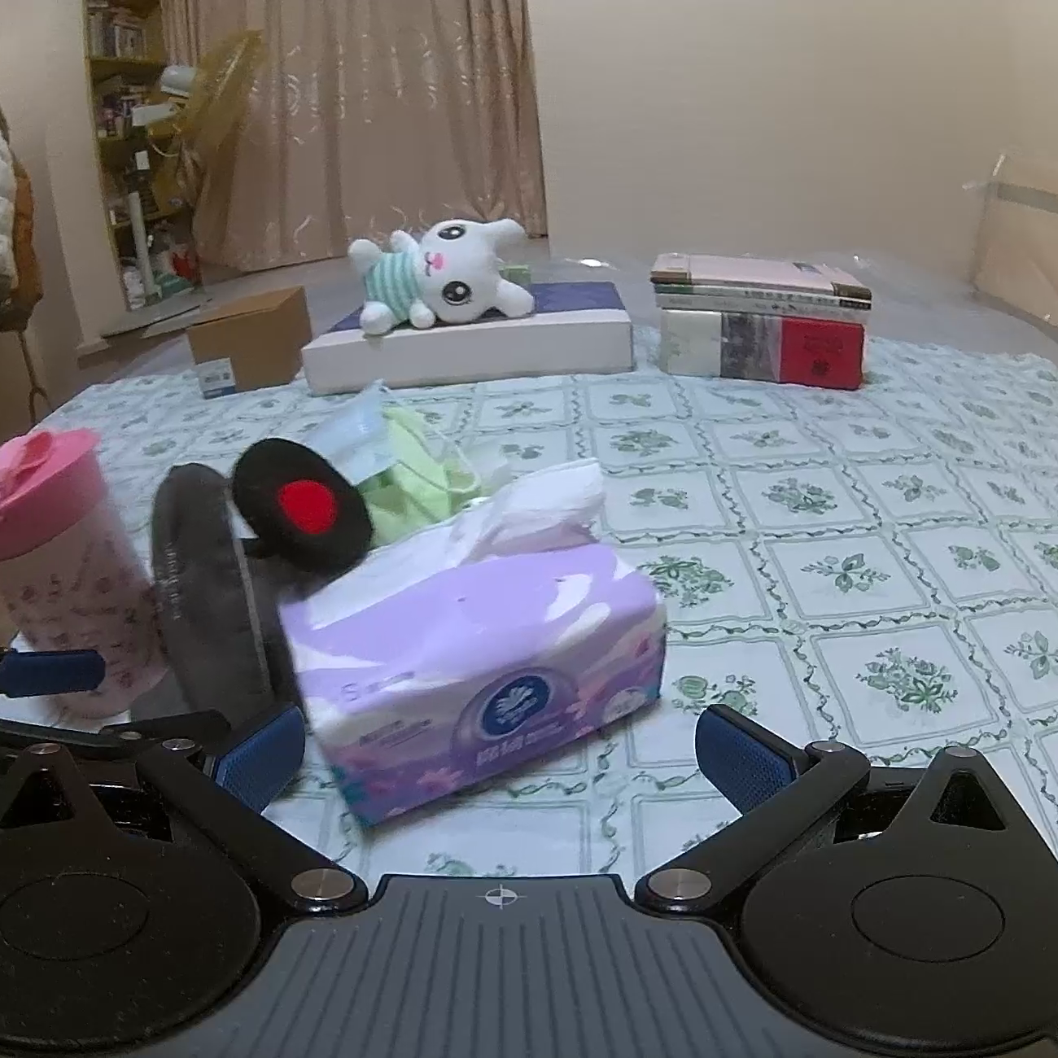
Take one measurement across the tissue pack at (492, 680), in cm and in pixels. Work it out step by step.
Actual size ≈ 8.1 cm
Edge pixels: (448, 569), (525, 764)
Apparent size = √((525 − 448)² + (764 − 569)²) = 210 px
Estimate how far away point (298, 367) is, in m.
0.746
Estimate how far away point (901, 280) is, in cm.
115.9
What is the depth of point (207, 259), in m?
2.064
